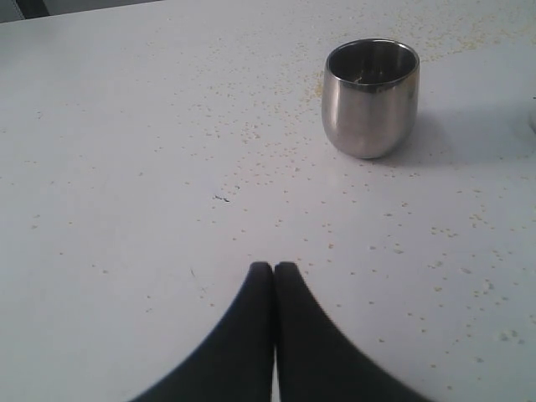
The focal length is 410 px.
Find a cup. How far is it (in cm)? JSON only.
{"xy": [371, 74], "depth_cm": 34.0}
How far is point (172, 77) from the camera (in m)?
0.469
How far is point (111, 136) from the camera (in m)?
0.400
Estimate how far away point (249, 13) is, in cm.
56.6
